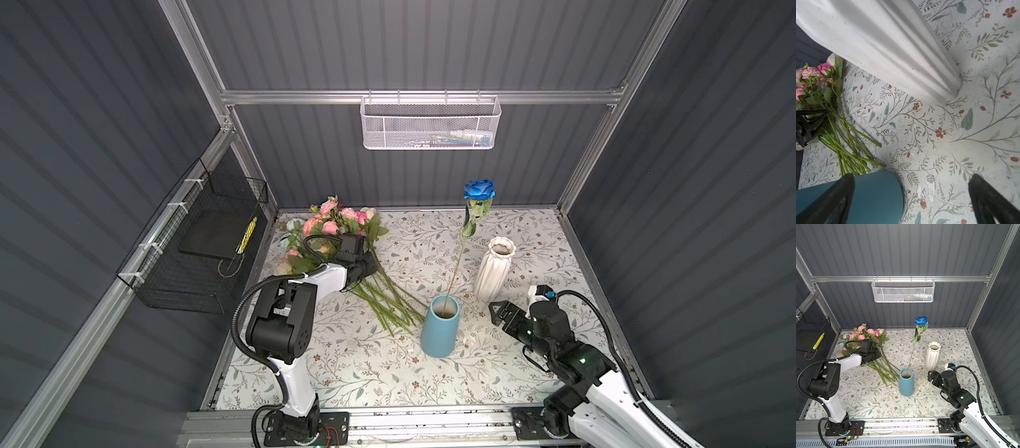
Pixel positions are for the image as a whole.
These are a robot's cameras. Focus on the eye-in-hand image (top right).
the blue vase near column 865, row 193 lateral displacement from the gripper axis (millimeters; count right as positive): -67
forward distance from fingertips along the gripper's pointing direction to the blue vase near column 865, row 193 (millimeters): 52
